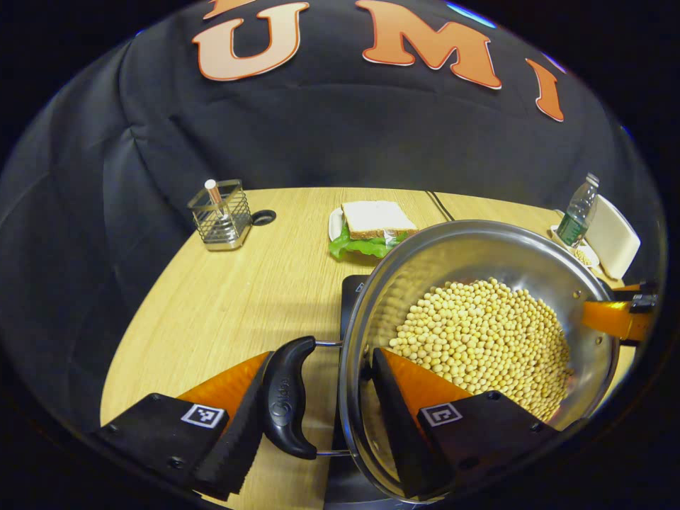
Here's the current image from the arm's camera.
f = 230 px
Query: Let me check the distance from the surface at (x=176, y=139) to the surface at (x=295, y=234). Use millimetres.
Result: Somewhere around 490 millimetres.
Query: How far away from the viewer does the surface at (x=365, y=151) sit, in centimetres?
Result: Depth: 48.3 centimetres.
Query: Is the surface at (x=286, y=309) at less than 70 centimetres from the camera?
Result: yes
